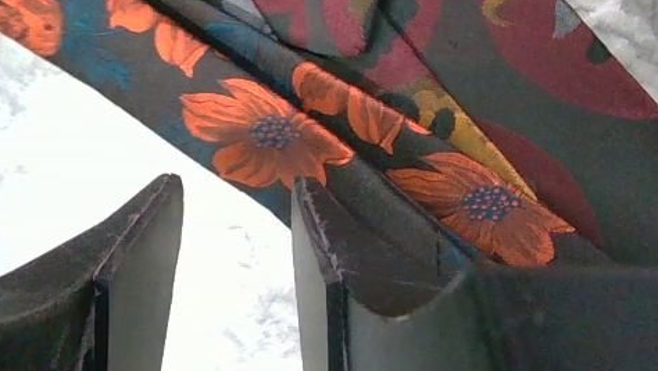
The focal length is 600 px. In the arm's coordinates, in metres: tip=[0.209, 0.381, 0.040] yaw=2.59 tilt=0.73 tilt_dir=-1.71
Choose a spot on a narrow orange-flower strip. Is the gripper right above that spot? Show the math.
Narrow orange-flower strip: at (279, 146)
Spot straight below the gripper: (259, 168)
Offset right in the picture: about 0.006 m
Offset up in the picture: about 0.007 m
Picture right, in the arm's axes = (cos(yaw), sin(yaw)) = (cos(2.59), sin(2.59)) = (-0.852, 0.524)
Picture up, in the arm's axes = (-sin(yaw), cos(yaw)) = (-0.524, -0.852)
Move = offset right * picture right + offset up * picture up = 0.006 * (-0.852, 0.524) + 0.007 * (-0.524, -0.852) = (-0.009, -0.003) m
Goal = tip + move = (0.209, 0.381) + (-0.009, -0.003) = (0.200, 0.378) m
Distance to move = sqrt((-0.009)^2 + (-0.003)^2) = 0.009 m
Lined up (within 0.02 m)? 0.009 < 0.02, so yes
